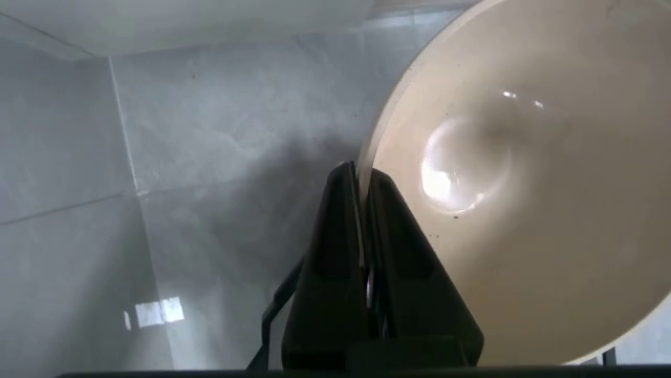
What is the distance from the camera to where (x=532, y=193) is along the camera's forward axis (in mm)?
167

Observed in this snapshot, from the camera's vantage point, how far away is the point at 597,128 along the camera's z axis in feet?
0.480

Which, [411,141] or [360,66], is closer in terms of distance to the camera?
[411,141]

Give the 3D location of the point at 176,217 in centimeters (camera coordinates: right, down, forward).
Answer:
(-30.4, 4.9, 65.9)

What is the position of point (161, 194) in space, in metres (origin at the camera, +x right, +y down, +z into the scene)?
(-0.327, 0.004, 0.647)

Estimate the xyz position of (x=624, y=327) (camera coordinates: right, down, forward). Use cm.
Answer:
(11.4, 5.3, 13.1)

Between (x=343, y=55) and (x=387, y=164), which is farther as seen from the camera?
(x=343, y=55)

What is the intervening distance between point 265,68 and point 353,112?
0.181 m

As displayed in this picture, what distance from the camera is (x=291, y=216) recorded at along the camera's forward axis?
0.680 metres

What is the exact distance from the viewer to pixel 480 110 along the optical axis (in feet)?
0.515

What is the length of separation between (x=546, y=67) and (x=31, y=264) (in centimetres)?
52.2

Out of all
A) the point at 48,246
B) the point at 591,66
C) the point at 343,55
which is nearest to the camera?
the point at 591,66

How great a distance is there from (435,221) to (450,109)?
0.176ft

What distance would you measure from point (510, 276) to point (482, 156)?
59 millimetres

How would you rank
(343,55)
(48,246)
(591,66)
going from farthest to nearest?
(343,55) → (48,246) → (591,66)

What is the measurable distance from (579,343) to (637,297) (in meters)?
0.029

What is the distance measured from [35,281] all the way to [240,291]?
14.25 inches

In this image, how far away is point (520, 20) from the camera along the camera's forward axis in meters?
0.119

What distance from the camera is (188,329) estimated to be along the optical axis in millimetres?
712

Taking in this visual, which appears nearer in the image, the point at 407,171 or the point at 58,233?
the point at 407,171

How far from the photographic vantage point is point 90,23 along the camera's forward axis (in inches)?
14.99

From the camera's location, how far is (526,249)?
6.40 inches

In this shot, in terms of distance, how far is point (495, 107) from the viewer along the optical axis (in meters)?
0.157
